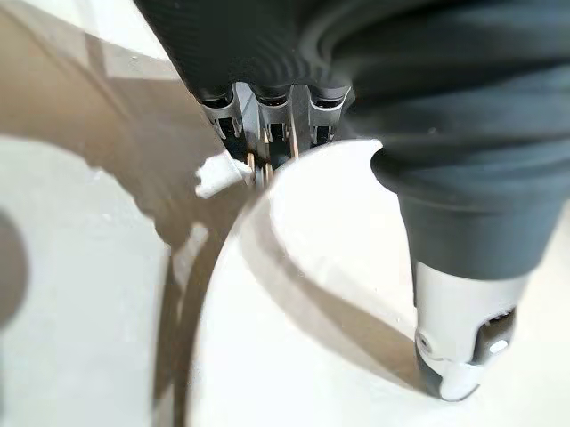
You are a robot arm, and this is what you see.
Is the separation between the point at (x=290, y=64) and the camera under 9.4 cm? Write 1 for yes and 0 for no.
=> 1
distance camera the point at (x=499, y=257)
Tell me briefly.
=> About 6.2 cm from the camera.
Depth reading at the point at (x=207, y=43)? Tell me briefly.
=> 7.1 cm.
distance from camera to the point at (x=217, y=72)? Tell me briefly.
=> Close to 8.3 cm.
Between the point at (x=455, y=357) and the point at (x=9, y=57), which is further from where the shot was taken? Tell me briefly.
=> It would be the point at (x=9, y=57).
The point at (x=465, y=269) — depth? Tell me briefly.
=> Looks like 6.7 cm.
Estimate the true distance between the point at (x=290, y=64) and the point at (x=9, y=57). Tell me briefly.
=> 17.8 cm
